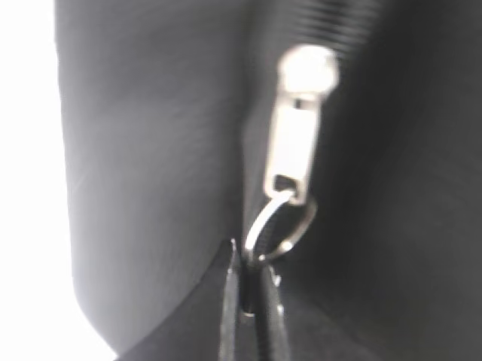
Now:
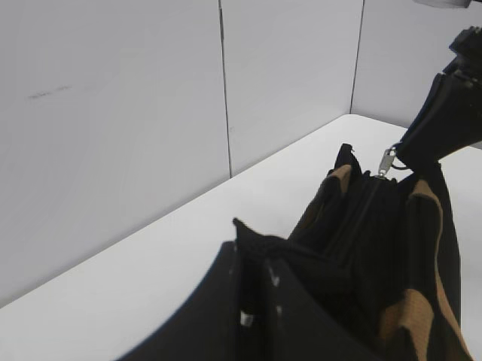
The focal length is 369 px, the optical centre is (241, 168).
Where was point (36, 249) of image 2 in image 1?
out of view
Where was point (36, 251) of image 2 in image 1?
out of view
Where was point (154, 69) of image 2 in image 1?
out of view
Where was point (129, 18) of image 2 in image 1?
out of view
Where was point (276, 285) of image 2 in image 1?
on the gripper
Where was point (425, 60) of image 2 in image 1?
out of view
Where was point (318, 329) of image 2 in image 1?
on the gripper
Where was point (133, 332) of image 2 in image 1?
out of view
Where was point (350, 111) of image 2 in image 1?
out of view
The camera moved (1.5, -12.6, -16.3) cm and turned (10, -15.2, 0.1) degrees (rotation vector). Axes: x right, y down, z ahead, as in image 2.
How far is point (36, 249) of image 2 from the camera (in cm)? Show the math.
Same point in image 1: out of view, so can't triangulate
Depth by eye ~ 46.6 cm
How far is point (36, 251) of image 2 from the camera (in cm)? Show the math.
Same point in image 1: out of view, so can't triangulate
Depth by eye ~ 46.7 cm
